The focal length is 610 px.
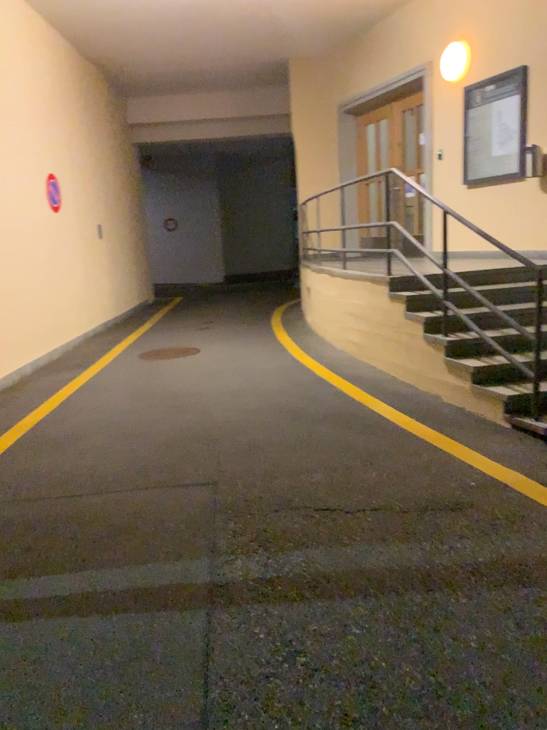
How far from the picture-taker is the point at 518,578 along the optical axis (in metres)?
2.48

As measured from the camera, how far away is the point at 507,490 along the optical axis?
3225 mm

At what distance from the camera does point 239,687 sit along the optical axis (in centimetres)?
200

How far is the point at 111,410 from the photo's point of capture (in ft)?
16.1

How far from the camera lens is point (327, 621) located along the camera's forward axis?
229cm

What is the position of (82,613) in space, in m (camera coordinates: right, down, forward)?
(-0.75, 1.02, 2.41)

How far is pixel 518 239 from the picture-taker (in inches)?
180

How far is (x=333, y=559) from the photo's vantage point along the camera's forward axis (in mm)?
2688

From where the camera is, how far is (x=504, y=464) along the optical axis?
3.54m

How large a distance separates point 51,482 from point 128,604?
139 centimetres

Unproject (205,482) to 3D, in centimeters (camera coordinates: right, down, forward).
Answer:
(-39, 72, 350)

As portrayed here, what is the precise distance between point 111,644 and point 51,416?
2.91 meters

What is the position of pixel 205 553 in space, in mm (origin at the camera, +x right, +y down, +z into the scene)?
(-307, 896, 2779)

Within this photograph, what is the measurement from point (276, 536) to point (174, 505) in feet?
2.13

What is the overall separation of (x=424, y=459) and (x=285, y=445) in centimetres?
91

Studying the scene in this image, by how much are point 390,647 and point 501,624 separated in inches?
17.0

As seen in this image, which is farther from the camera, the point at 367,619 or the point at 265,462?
the point at 265,462

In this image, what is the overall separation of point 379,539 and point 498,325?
8.47ft

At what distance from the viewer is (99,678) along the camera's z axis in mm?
2078
